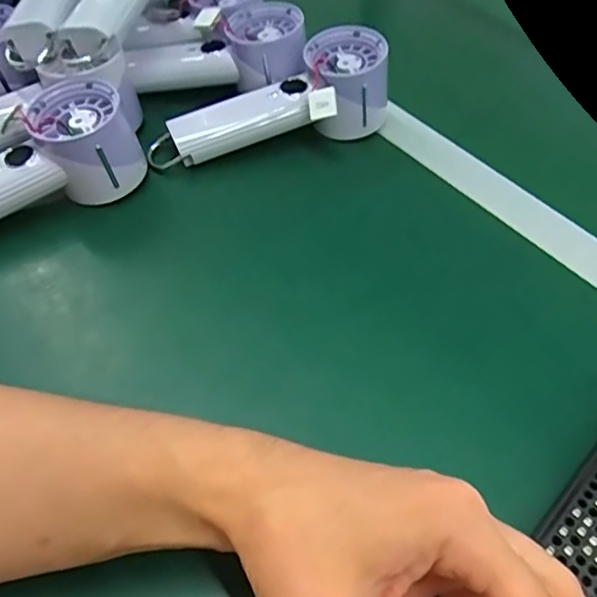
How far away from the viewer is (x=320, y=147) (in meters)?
0.444

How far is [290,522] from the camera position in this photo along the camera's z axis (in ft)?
0.639

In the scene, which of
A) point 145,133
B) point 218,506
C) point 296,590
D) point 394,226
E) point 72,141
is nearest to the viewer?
point 296,590

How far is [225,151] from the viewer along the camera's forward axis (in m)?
0.431

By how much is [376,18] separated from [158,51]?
2.114 ft

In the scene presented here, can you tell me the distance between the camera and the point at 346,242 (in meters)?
0.385

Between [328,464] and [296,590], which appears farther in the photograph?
[328,464]

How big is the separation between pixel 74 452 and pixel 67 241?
213 mm

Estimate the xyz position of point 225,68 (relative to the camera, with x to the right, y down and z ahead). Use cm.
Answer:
(-6.0, -18.9, 47.0)

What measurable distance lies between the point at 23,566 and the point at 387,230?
11.20 inches

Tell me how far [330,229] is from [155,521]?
0.229 m

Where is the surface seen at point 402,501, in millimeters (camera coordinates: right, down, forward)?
(36, 71, 199)

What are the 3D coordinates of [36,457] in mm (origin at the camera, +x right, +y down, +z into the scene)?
(-100, 61, 219)

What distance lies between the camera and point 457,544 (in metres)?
0.192

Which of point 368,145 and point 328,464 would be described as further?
point 368,145

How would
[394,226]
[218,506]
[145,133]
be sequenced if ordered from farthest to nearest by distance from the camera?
[145,133] > [394,226] > [218,506]

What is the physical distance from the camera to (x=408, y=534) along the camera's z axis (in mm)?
190

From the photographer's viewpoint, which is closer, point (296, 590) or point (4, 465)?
point (296, 590)

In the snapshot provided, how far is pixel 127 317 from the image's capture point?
33.6 centimetres

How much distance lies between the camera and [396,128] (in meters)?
0.463

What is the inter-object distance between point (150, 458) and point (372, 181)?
0.276 metres

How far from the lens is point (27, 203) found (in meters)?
0.388

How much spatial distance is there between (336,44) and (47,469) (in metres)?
0.359
